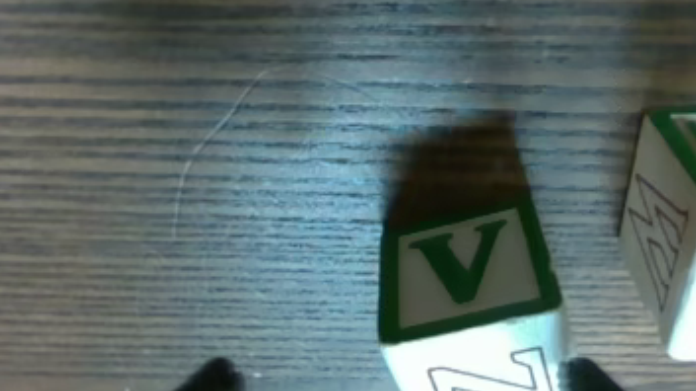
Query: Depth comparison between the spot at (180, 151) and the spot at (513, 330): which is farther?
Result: the spot at (180, 151)
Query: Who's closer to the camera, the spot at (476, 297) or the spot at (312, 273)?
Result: the spot at (476, 297)
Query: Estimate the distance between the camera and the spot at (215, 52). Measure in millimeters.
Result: 106 mm
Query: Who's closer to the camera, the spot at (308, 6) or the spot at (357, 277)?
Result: the spot at (308, 6)
